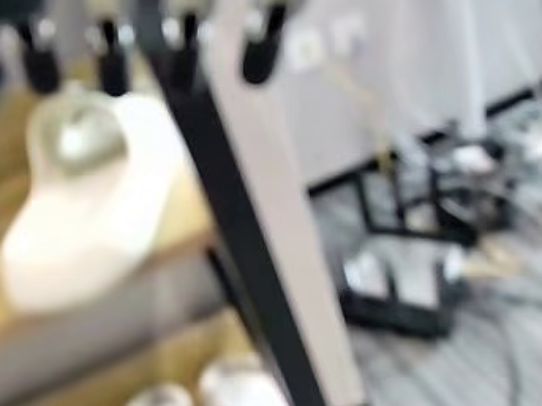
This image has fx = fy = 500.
### What depth does the camera see the spot at pixel (86, 168) at in cm?
32.4 centimetres.

### Need the closer of the spot at pixel (286, 327) and the spot at pixel (520, 172) to the camera.
The spot at pixel (286, 327).

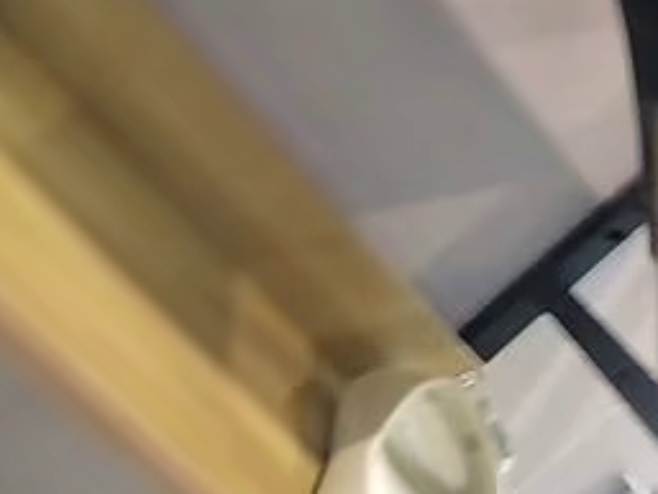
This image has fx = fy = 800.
### What depth does the camera see the spot at pixel (398, 298) at in cm?
58.7 centimetres.

### Need the closer of the spot at pixel (508, 106) and the spot at pixel (467, 482) to the camera.
The spot at pixel (467, 482).

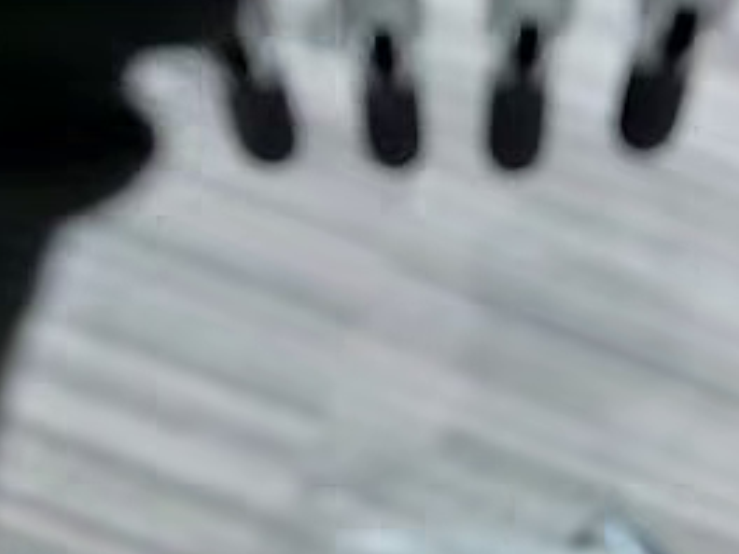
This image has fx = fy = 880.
### What depth does the camera see the spot at pixel (331, 177) at in cm?
67.9 centimetres.

### Need the closer of the spot at pixel (720, 65) and the spot at pixel (88, 186) to the camera.
The spot at pixel (88, 186).

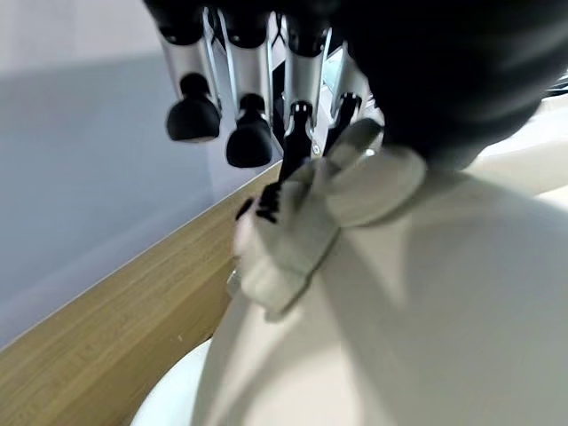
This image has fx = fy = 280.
### What depth does the camera see the spot at pixel (448, 368) at in cm?
6.2 centimetres.

### Need the closer of the spot at pixel (98, 365) and the spot at pixel (256, 237) to the camera.
The spot at pixel (256, 237).

